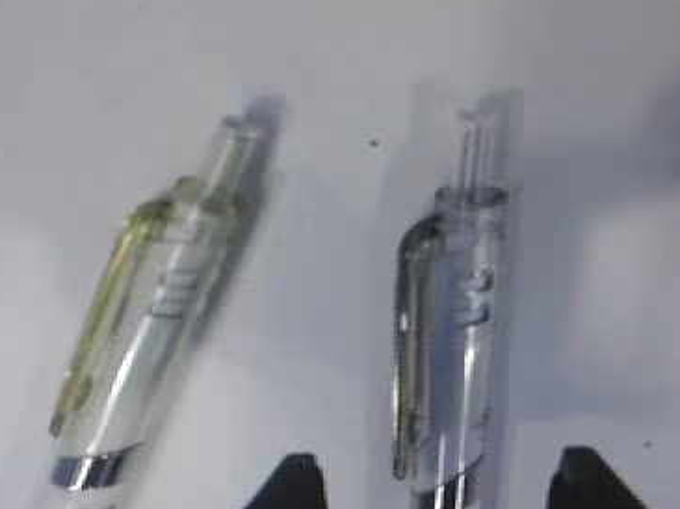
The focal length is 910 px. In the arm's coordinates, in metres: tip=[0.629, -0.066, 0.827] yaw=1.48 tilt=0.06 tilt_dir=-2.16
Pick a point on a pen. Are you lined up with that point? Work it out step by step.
Pen: at (448, 283)
Spot straight below the gripper: (433, 402)
Gap right in the picture ≈ 0.002 m
Gap up in the picture ≈ 0.019 m
Picture right, in the arm's axes = (cos(yaw), sin(yaw)) = (cos(1.48), sin(1.48)) = (0.091, 0.996)
Picture up, in the arm's axes = (-sin(yaw), cos(yaw)) = (-0.996, 0.091)
Move = gap right × picture right + gap up × picture up = 0.002 × (0.091, 0.996) + 0.019 × (-0.996, 0.091) = (-0.019, 0.004) m
Goal = tip + move = (0.629, -0.066) + (-0.019, 0.004) = (0.610, -0.062) m
Distance to move = √((-0.019)² + 0.004²) = 0.019 m
Lined up (within 0.02 m)? 0.019 < 0.02, so yes
